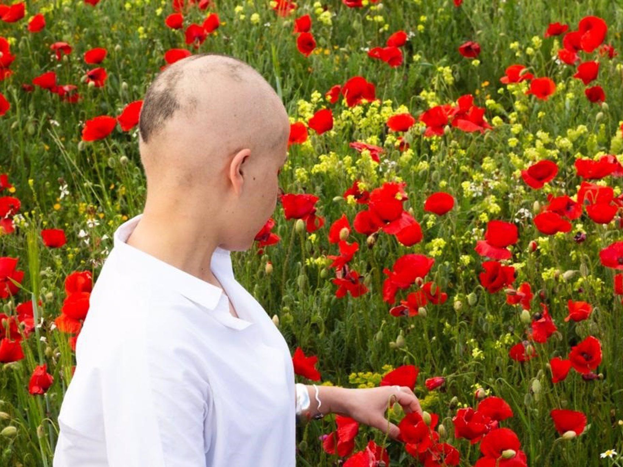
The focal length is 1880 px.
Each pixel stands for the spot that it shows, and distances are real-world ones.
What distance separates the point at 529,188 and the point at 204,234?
3263 millimetres

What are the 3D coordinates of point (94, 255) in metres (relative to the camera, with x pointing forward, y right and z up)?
(5.76, -0.66, -0.07)

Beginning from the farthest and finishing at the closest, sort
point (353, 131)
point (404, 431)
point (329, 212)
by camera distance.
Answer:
point (353, 131)
point (329, 212)
point (404, 431)

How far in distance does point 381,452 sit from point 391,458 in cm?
100

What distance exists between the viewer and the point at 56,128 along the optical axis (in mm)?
7482

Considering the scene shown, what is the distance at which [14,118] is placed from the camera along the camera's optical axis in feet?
24.5

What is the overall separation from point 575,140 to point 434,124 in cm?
84

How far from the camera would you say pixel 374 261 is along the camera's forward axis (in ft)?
17.4

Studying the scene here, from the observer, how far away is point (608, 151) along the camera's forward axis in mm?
6587

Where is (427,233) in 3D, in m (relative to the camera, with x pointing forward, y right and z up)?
(5.88, 0.36, 0.00)

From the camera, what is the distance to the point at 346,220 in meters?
4.79

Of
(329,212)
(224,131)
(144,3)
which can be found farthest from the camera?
(144,3)

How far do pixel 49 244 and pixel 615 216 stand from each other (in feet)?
5.08

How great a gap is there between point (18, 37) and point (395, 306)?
4.02m

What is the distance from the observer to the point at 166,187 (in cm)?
286

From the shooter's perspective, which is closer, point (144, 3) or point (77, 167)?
point (77, 167)

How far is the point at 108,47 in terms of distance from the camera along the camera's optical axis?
26.9 feet

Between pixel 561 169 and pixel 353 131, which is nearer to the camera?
pixel 561 169

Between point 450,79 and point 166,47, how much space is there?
1768 millimetres

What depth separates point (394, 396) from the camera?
3.70m

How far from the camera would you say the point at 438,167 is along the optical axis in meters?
5.99

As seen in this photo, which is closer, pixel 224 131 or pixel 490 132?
pixel 224 131

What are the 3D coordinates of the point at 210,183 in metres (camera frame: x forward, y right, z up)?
(2.85, -0.15, 0.07)
